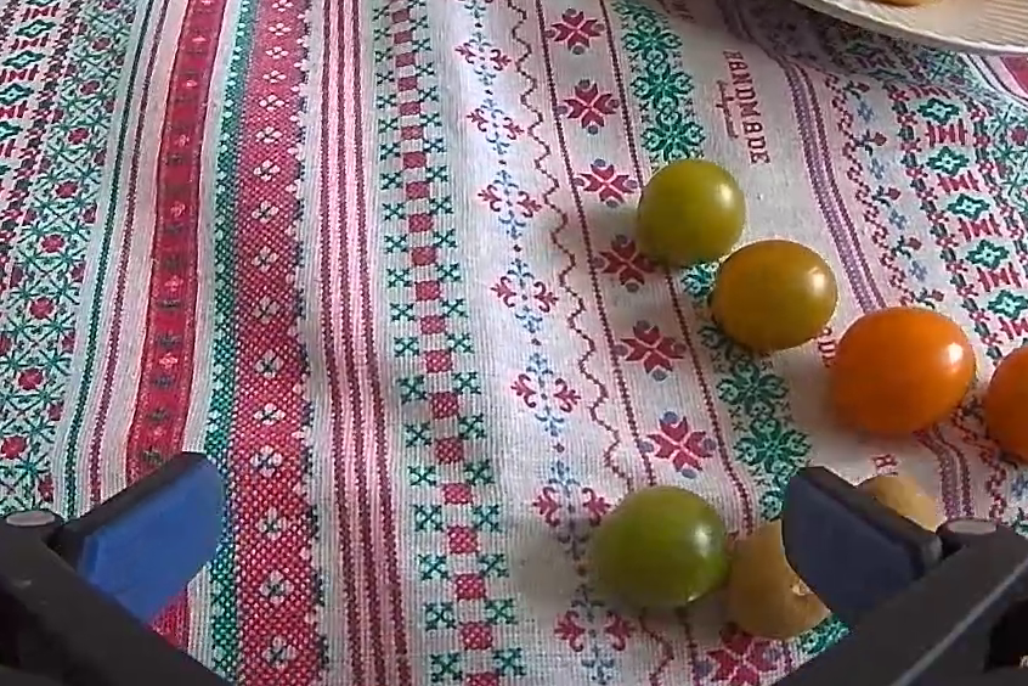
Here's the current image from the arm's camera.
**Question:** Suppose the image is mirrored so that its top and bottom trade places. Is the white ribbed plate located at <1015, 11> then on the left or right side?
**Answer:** Right

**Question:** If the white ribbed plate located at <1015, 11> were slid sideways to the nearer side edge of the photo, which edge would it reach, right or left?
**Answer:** Right

